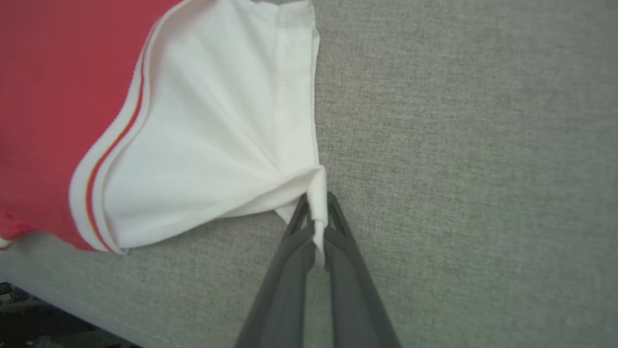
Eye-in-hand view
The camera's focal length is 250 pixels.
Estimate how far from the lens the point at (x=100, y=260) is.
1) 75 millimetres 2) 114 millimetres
2
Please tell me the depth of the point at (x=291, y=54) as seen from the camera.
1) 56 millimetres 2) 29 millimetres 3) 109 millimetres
3
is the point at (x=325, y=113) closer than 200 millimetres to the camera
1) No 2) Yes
2
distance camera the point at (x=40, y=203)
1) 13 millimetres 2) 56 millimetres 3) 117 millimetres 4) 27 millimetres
3
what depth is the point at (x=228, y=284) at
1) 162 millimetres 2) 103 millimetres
2
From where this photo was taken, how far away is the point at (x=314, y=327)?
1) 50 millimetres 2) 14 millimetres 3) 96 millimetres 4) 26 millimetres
3
